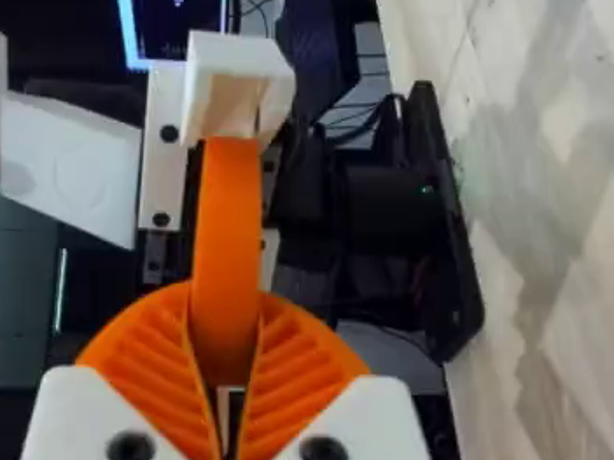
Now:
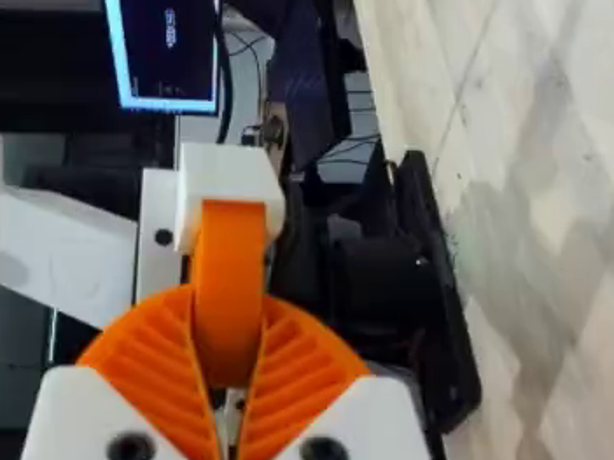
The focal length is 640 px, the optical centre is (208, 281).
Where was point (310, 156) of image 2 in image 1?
[318, 108]
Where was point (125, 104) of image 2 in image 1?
[131, 64]
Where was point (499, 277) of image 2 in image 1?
[505, 196]
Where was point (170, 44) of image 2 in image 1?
[177, 2]
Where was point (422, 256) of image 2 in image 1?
[428, 184]
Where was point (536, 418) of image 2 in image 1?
[538, 332]
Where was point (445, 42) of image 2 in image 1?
out of view
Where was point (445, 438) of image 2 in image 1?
[446, 365]
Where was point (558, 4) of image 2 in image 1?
out of view
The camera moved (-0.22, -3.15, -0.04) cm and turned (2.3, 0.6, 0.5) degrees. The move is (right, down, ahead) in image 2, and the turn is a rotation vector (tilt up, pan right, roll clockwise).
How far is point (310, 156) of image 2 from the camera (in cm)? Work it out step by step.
Match in image 1: (318, 108)
Lens distortion: small
With the camera's turn undone = (318, 108) rotated by (-2.3, -0.6, -0.5) degrees = (309, 135)
Shift in y = 135 - 156 = -21 px
Pixels from centre = 135 - 281 = -146 px
Depth = (focal length * move down - pixels from centre * move ahead) / shift = (640 * (-3.15) - (-146) * (-0.04)) / (-21) = (-2016 - 5.84) / (-21) = -2021.84 / (-21) = 96.3 cm
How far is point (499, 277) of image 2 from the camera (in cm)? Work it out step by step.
Match in image 1: (505, 196)
Lens distortion: small
With the camera's turn undone = (505, 196) rotated by (-2.3, -0.6, -0.5) degrees = (495, 220)
Shift in y = 220 - 277 = -57 px
Pixels from centre = 220 - 281 = -61 px
Depth = (focal length * move down - pixels from centre * move ahead) / shift = (640 * (-3.15) - (-61) * (-0.04)) / (-57) = (-2016 - 2.44) / (-57) = -2018.44 / (-57) = 35.4 cm
